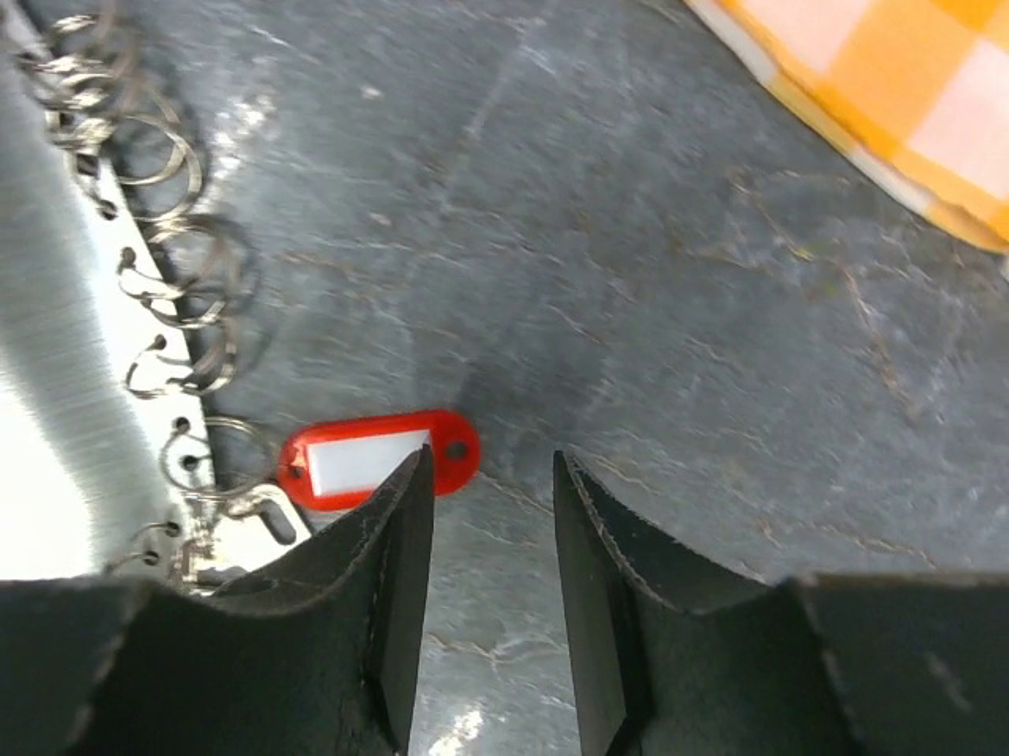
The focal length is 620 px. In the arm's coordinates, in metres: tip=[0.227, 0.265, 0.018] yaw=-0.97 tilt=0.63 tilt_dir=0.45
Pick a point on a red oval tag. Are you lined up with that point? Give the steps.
Red oval tag: pixel (376, 460)
Spot straight below the gripper: (491, 456)
Error right in the image ≈ -0.028 m
Error up in the image ≈ 0.001 m
Image right, in the arm's axes = (cos(yaw), sin(yaw)) = (cos(-0.97), sin(-0.97)) = (0.565, -0.825)
Image up, in the arm's axes = (-sin(yaw), cos(yaw)) = (0.825, 0.565)
Move = error right × image right + error up × image up = -0.028 × (0.565, -0.825) + 0.001 × (0.825, 0.565) = (-0.015, 0.024) m
Goal = tip + move = (0.227, 0.265) + (-0.015, 0.024) = (0.212, 0.289) m
Distance to move = √((-0.015)² + 0.024²) = 0.028 m
Lined up (within 0.02 m)? 0.028 ≥ 0.02, so no
